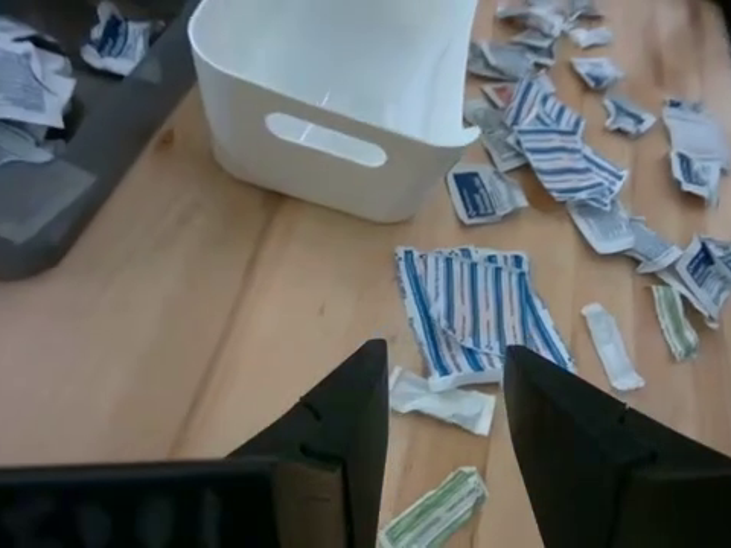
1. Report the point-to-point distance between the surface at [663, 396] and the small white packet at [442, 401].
15.1 cm
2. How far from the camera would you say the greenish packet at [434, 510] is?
22.8 cm
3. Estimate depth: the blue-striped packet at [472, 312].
27.7 cm
